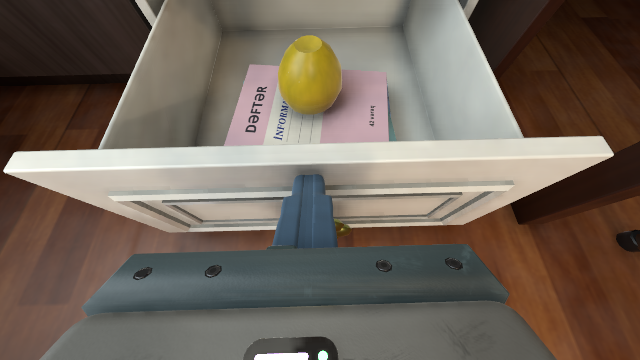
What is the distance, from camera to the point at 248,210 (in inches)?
8.97

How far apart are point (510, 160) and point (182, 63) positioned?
0.390 m

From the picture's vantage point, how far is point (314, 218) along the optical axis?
0.112 meters

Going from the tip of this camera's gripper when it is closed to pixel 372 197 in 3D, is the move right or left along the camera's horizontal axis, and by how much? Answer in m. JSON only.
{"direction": "right", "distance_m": 0.052}

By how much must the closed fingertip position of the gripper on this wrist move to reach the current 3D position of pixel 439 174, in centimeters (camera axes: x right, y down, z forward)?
(9.2, -0.9, 0.1)

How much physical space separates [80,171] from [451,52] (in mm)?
390

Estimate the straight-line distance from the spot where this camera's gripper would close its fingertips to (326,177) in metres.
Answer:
0.014

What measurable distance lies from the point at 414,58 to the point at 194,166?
16.51 inches

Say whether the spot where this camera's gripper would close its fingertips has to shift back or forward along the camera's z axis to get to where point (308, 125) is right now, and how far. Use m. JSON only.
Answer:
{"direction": "forward", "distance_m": 0.137}

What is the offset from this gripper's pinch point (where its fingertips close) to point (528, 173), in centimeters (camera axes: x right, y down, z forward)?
(15.7, -1.0, 0.3)

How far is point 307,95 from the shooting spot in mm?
263

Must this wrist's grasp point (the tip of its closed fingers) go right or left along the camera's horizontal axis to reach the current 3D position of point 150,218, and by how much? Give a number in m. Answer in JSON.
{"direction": "left", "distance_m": 0.171}

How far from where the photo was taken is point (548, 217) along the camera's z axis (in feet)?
0.997

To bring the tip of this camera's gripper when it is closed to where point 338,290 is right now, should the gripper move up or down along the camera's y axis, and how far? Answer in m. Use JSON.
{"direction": "down", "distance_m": 0.024}

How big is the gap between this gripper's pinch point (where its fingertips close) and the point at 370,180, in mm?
45

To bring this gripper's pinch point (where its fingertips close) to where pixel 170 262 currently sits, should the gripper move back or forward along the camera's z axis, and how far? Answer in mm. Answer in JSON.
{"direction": "back", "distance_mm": 92}

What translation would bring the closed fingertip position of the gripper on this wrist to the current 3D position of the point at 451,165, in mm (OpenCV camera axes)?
(94, -15, -11)

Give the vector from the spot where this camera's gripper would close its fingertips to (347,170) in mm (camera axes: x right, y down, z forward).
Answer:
(26, -11, -8)

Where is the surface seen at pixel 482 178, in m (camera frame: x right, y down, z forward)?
(0.121, -0.001, 0.172)

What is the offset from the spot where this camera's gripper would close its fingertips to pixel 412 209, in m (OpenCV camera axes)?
(0.102, 0.025, 0.074)
